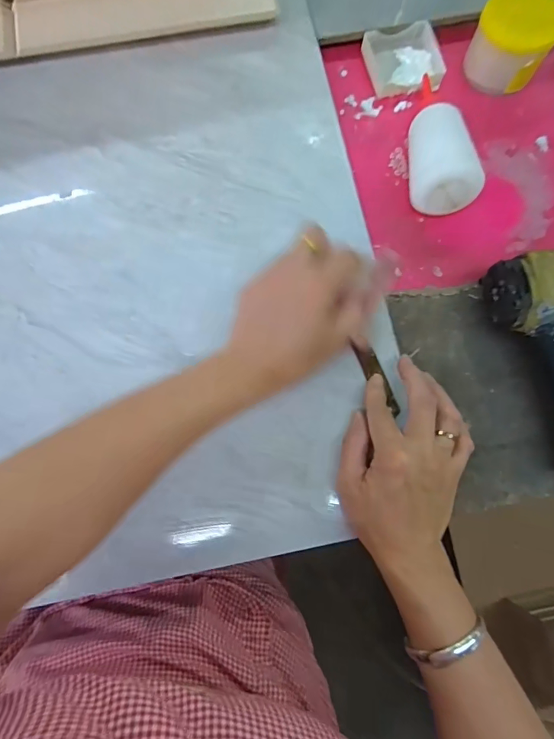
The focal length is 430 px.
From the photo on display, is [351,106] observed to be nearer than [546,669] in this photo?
Yes

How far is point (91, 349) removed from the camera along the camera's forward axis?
397mm

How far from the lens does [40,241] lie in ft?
1.388

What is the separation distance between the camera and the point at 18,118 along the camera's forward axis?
0.444 meters

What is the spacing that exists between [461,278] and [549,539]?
463mm

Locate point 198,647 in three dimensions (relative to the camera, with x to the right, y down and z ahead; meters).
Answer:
(-0.066, 0.231, 0.355)

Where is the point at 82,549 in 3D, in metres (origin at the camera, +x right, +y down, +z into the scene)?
(-0.117, 0.108, 0.258)

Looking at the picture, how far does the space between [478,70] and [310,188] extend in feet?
0.762

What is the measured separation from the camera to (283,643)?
0.405 m

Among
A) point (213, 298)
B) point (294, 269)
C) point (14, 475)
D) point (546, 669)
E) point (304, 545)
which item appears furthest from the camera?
point (546, 669)

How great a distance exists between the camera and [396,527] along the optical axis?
0.324m

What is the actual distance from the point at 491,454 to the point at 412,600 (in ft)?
0.503

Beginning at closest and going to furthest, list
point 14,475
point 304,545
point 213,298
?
point 14,475, point 304,545, point 213,298

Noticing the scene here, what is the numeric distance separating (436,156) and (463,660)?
16.25 inches

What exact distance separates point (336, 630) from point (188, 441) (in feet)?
2.406

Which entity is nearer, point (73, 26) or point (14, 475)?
point (14, 475)

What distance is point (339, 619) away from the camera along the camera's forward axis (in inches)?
32.87

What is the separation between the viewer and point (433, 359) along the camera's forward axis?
40.7 cm

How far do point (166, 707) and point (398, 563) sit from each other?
7.05 inches

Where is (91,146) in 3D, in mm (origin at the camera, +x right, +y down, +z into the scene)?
(-191, -231, 442)

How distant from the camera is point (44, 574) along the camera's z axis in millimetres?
239

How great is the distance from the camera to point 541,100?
46.8cm
